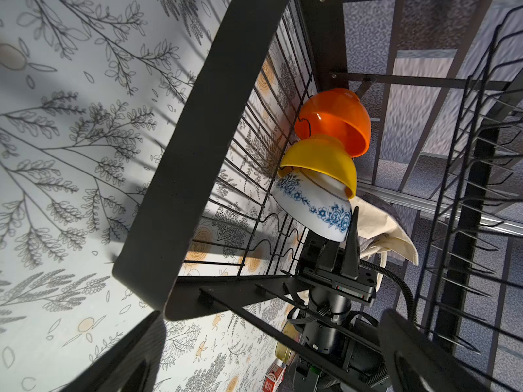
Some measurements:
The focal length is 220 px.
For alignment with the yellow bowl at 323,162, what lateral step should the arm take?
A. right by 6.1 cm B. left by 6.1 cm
A. right by 6.1 cm

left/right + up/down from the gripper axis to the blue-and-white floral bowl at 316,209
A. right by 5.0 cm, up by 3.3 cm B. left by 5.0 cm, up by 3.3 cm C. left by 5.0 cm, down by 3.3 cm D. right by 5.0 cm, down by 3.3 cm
D. right by 5.0 cm, down by 3.3 cm

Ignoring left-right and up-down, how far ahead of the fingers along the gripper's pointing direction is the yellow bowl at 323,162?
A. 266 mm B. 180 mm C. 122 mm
B. 180 mm

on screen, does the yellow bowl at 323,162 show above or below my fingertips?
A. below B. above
B. above

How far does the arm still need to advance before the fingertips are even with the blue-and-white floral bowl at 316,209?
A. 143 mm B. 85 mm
A. 143 mm

